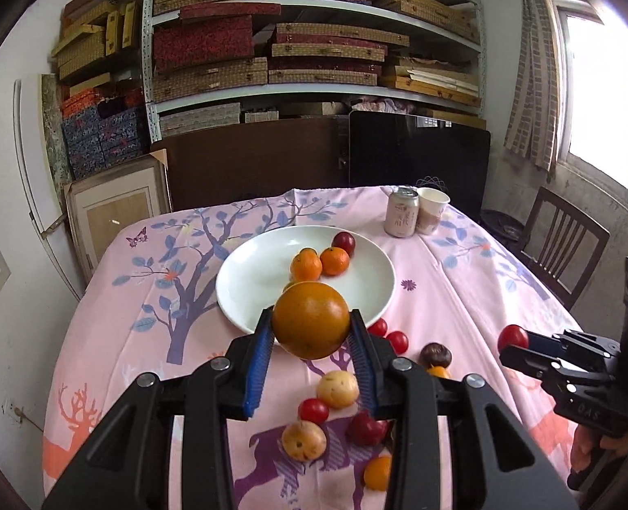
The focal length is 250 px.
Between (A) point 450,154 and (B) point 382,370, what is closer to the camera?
(B) point 382,370

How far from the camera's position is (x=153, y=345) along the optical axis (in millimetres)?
272

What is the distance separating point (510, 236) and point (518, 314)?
106.8 centimetres

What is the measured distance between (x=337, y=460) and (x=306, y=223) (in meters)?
0.432

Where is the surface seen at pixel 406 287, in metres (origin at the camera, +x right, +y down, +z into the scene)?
(0.146, 0.051, 0.374)

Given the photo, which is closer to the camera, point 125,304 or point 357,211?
point 125,304

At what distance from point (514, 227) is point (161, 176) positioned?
188.9 centimetres

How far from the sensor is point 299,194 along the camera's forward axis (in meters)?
0.638

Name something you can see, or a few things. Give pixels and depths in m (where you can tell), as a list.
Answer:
- wooden chair [566, 240]
- white plate [248, 289]: 0.361 m

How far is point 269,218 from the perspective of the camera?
53.4cm

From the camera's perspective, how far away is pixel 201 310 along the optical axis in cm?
33.2

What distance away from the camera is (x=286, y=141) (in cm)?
106.4

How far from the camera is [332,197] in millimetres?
620

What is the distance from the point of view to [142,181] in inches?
36.04

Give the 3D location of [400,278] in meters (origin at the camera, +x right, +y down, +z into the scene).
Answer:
(0.142, 0.038, 0.393)

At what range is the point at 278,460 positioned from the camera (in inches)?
7.07

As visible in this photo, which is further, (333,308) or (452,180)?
(452,180)

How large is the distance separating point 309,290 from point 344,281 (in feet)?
0.896
